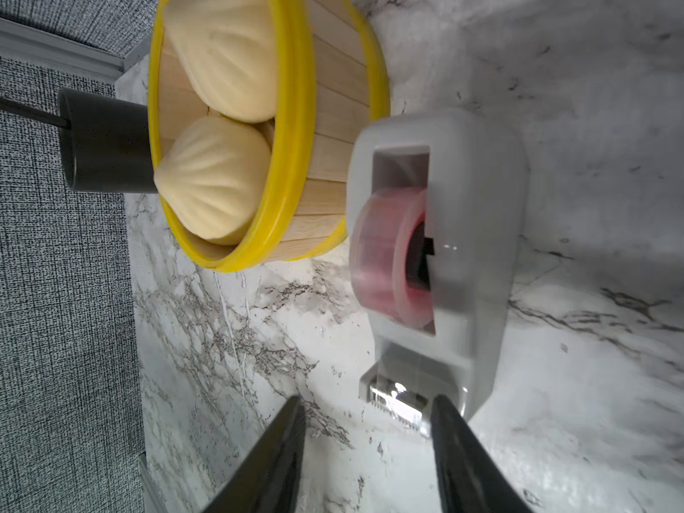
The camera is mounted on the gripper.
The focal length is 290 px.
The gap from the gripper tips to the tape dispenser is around 7 centimetres.
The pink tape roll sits 5 centimetres from the gripper's fingertips.
